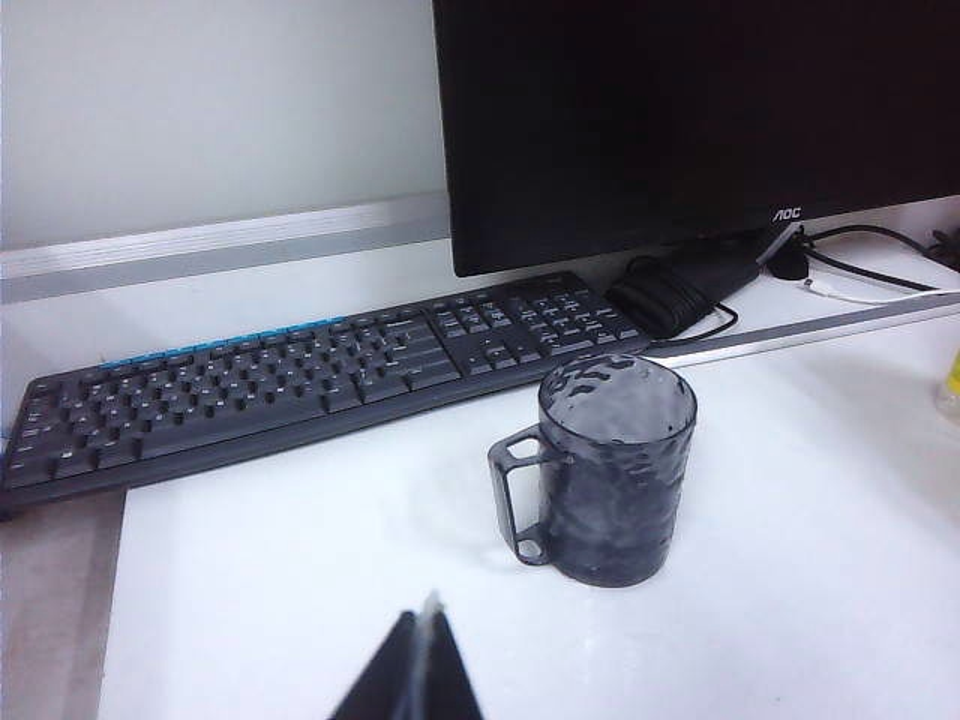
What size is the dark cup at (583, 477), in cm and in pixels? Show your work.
True size ~ 11.9 cm
Edge pixels: (564, 572), (608, 355)
Size in the image = sqrt((608 - 564)**2 + (572 - 355)**2) = 221 px
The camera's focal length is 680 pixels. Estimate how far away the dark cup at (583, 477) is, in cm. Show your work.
Distance = focal length * true size / size in the image = 680 * 11.9 / 221 = 36.6 cm
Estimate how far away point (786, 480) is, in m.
0.421
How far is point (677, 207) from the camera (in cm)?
51.9
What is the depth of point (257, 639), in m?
0.333
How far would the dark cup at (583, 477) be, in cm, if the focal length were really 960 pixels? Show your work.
Distance = focal length * true size / size in the image = 960 * 11.9 / 221 = 51.7 cm
